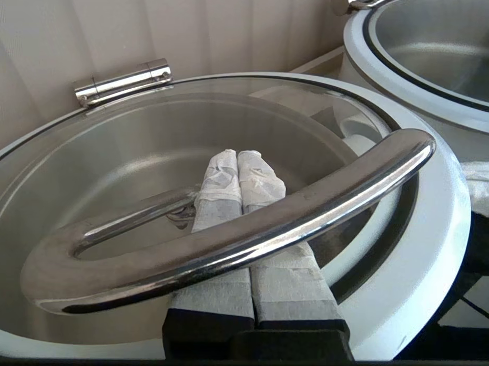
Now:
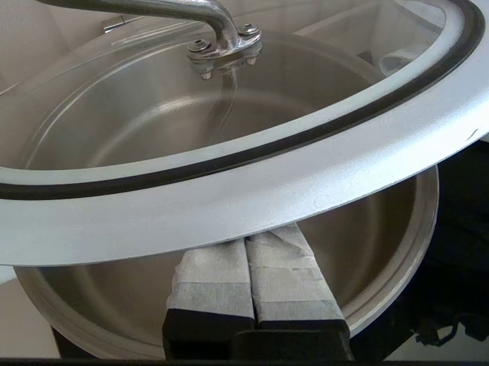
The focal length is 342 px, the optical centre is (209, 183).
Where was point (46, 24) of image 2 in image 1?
[13, 82]
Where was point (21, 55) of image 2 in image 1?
out of view
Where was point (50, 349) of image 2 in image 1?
out of view
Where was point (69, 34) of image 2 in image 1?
[37, 91]
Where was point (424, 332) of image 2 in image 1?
out of view
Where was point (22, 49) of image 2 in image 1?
out of view
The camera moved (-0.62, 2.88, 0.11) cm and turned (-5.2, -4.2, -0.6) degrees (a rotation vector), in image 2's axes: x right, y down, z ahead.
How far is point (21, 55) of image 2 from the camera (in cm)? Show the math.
Match in image 1: out of view, so can't triangulate
Estimated depth ~ 38.0 cm
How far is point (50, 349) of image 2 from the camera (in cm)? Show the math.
Match in image 1: out of view, so can't triangulate
Estimated depth ~ 30.3 cm
